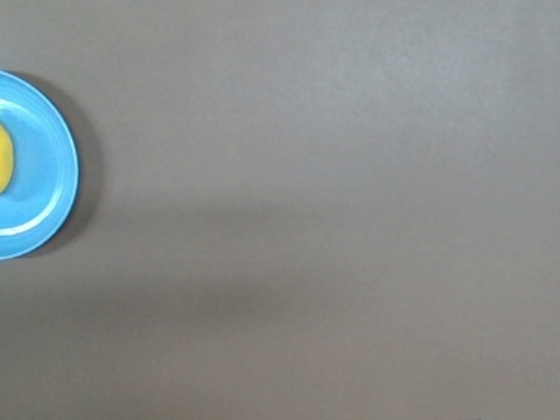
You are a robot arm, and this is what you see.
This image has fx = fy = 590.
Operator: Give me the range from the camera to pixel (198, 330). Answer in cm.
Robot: ~65.8 centimeters.
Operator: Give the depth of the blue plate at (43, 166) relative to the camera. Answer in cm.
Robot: ~63.4 centimeters.
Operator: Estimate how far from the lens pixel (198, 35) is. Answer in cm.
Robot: ~61.1 centimeters.
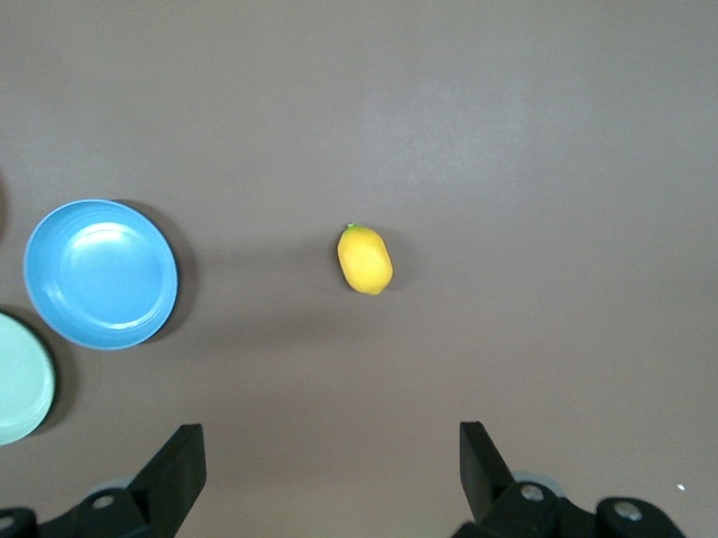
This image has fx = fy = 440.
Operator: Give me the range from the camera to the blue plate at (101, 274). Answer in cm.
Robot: ~57.8 centimeters.
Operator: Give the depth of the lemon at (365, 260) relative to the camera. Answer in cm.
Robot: ~51.8 centimeters.
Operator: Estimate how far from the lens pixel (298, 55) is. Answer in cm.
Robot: ~53.0 centimeters.
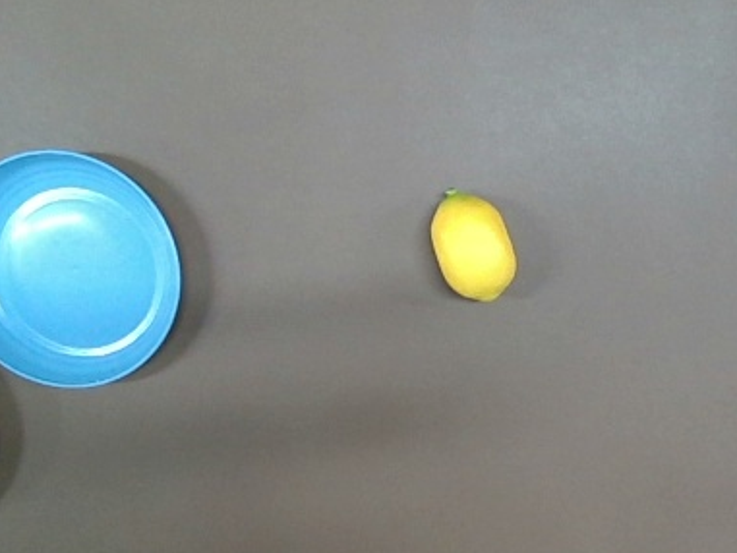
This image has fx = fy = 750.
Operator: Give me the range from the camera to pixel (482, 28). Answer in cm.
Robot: ~60.5 centimeters.
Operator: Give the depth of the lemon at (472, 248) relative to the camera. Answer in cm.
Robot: ~57.4 centimeters.
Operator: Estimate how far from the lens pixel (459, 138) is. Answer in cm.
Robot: ~61.8 centimeters.
